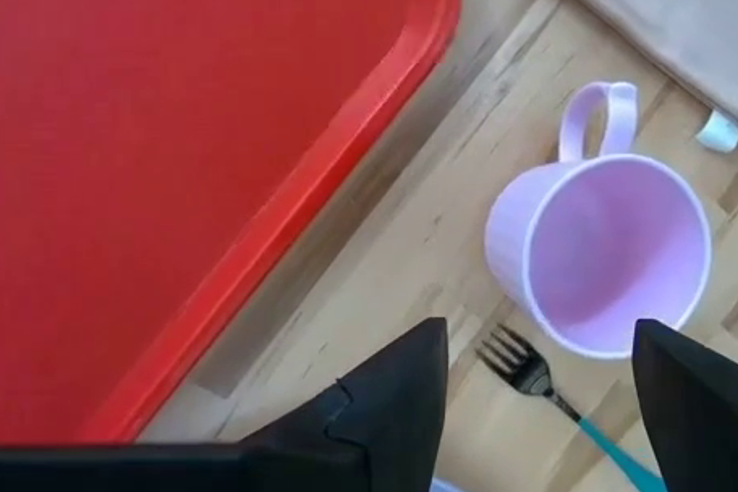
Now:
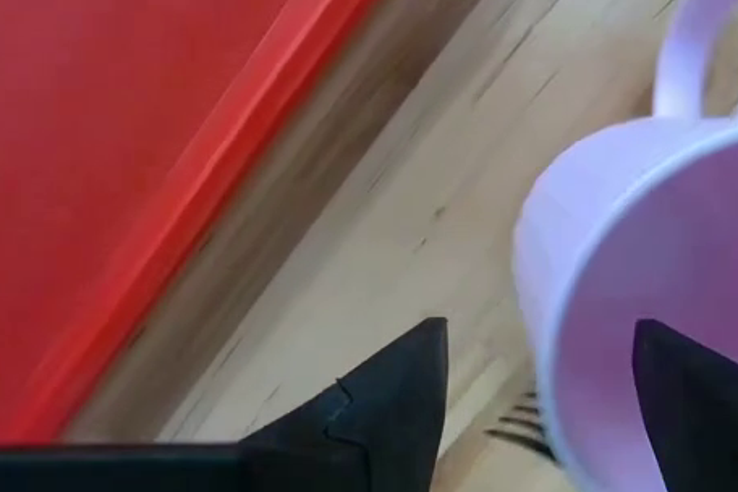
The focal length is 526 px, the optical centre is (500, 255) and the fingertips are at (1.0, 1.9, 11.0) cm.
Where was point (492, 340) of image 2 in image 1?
[469, 303]
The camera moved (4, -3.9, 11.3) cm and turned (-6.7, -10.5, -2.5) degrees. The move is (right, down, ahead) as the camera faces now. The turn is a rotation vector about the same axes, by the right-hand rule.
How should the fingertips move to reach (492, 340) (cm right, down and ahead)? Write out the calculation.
Same point in image 1: (469, 303)
Lens distortion: small
Without the rotation = (469, 303) rotated by (6.7, 10.5, 2.5) degrees = (565, 242)
Parallax in y = 242 - 340 = -98 px
Pixels from centre = 242 - 255 = -13 px
Depth = (focal length * move down - pixels from centre * move ahead) / parallax = (526 * (-3.9) - (-13) * 11.3) / (-98) = (-2051.4 - (-146.9)) / (-98) = -1904.5 / (-98) = 19.4 cm
Right of the camera = (x - centre x) * depth / focal length = (492 - 500) * 19.4 / 526 = -0.3 cm
Down from the camera = (y - centre y) * depth / focal length = (340 - 255) * 19.4 / 526 = 3.1 cm
Offset = (right, down, depth) - fingertips = (-0.3, 3.1, 19.4) - (1.0, 1.9, 11.0) = (-1.3, 1.2, 8.4) cm
Would the fingertips close on that exact spot? no
